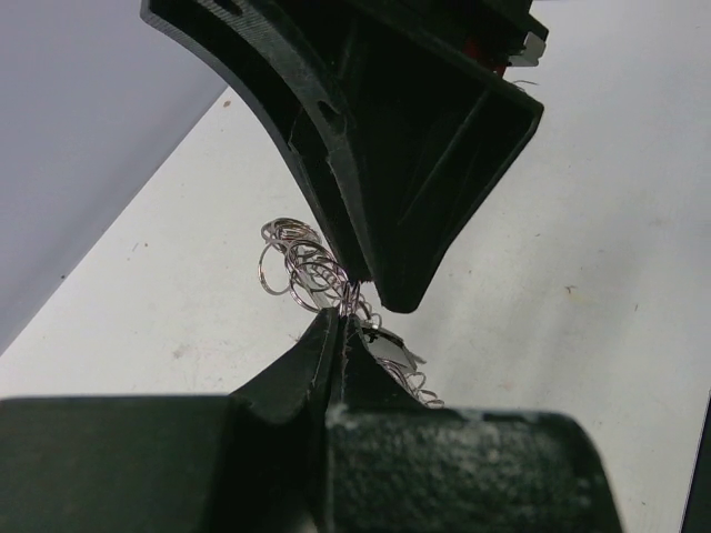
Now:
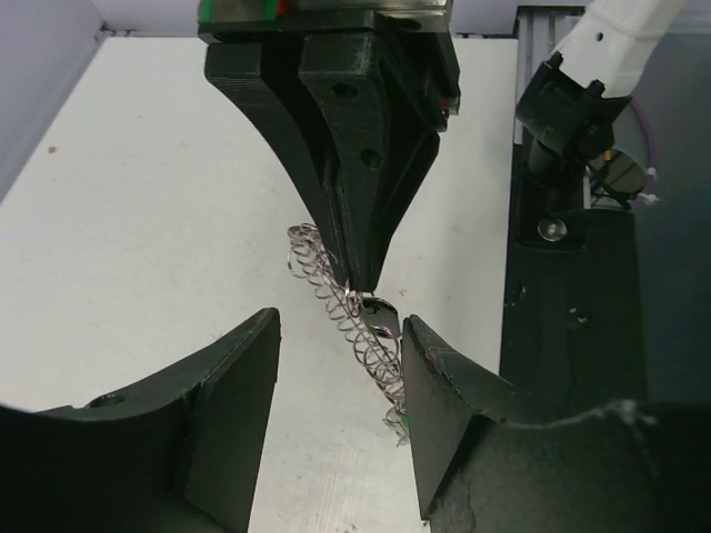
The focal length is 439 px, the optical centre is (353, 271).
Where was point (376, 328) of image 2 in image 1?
moved
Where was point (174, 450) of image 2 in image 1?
on the gripper
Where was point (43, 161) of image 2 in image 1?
[218, 115]
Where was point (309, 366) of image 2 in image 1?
[433, 353]
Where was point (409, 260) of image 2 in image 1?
[585, 251]
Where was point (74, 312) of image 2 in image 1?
[211, 251]
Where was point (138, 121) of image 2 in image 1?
hidden
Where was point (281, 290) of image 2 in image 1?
hidden
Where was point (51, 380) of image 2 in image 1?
[177, 310]
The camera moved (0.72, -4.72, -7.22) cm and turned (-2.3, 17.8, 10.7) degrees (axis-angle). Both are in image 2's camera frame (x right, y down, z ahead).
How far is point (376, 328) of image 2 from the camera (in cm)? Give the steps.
In image 1: it moved, so can't triangulate
Estimated depth: about 22.3 cm
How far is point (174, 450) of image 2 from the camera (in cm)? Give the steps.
In image 1: it moves with the camera, so can't triangulate
Estimated depth: about 6.6 cm
